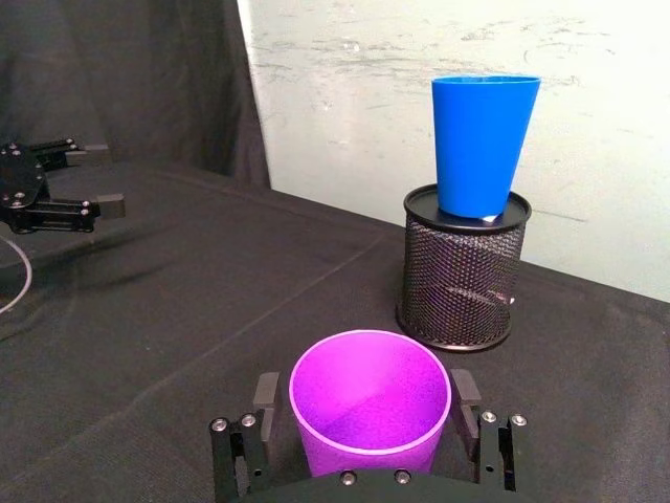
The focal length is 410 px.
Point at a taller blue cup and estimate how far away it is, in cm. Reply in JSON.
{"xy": [483, 112], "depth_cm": 23.1}
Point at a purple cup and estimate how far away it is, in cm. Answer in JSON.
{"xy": [371, 392], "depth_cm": 20.1}
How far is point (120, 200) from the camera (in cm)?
33.2
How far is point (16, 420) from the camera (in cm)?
25.2
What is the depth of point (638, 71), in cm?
50.2
